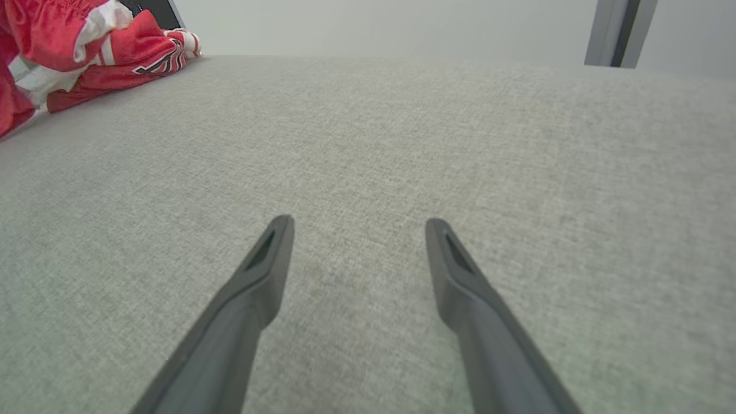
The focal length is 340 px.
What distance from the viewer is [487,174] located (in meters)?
0.145

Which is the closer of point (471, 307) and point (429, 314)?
point (471, 307)

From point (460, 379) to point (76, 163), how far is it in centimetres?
28.0

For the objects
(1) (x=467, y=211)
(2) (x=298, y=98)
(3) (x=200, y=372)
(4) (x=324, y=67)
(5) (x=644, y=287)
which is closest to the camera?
(3) (x=200, y=372)

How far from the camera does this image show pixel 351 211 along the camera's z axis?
0.462 ft

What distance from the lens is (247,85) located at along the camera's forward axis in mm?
291

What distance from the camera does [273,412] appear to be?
0.291 feet

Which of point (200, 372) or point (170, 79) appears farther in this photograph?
point (170, 79)

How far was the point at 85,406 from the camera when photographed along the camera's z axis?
99mm

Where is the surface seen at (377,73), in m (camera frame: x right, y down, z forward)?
(0.007, -0.107, 0.268)

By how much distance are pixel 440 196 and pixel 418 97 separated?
0.101 meters

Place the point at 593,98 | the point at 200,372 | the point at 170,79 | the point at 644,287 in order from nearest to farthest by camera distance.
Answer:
the point at 200,372, the point at 644,287, the point at 593,98, the point at 170,79

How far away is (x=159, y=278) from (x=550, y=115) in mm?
201

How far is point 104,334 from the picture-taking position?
0.117 meters

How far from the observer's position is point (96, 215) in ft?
0.568

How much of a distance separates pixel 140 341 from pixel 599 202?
17.2 cm

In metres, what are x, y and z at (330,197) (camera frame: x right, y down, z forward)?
(-0.017, -0.004, 0.150)

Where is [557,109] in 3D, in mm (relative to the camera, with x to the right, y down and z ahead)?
(102, -52, 180)

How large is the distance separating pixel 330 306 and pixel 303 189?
6.6 cm

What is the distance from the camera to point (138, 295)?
12.7 centimetres

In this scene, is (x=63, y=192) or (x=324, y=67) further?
(x=324, y=67)

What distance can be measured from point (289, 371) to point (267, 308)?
0.026 meters

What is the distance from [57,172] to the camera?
224 millimetres
